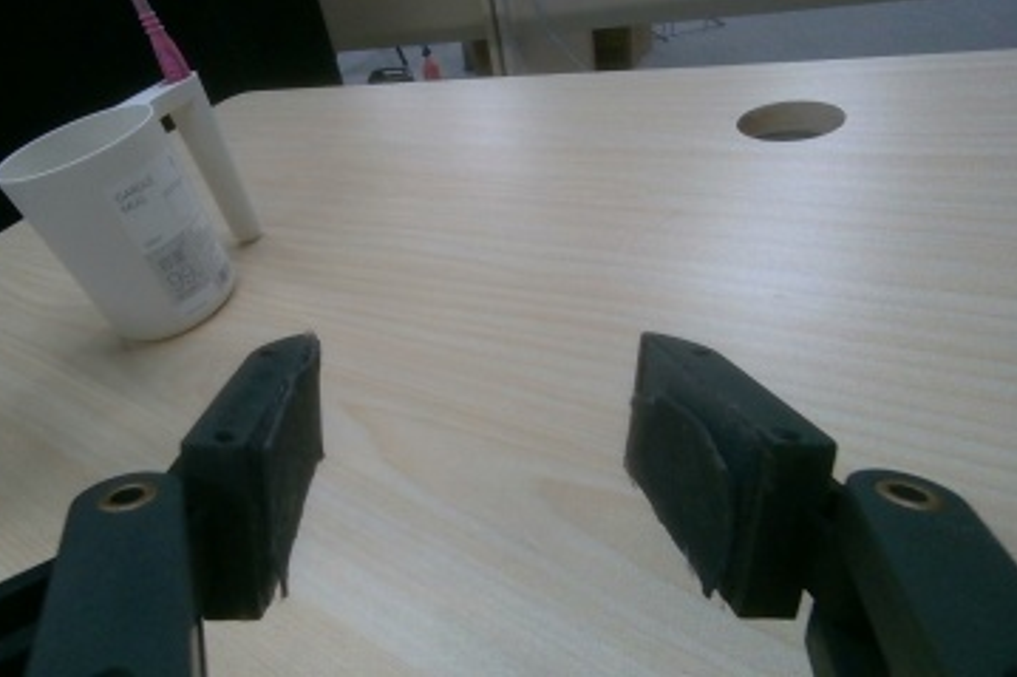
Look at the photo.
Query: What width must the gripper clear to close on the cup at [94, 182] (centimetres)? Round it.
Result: The cup at [94, 182]: about 7 cm.
